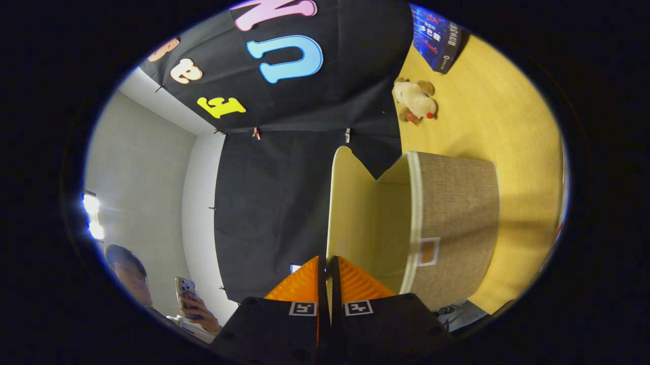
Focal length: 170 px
What's the camera's distance to point (247, 191)?
a) 32.6 in
b) 49.5 in
Answer: b
what depth is the plush toy @ (416, 100) at
a) 3.1 in
b) 6.5 in
c) 13.8 in
Answer: c
Need to know the nearer one: point (381, 160) or point (197, 202).
a) point (381, 160)
b) point (197, 202)
Answer: a
Now determine: point (210, 215) or point (342, 128), which is farther from the camera?
a) point (210, 215)
b) point (342, 128)
Answer: a
Compute the depth of point (239, 292) in camera coordinates.
a) 46.3 in
b) 21.4 in
c) 100.2 in
Answer: a
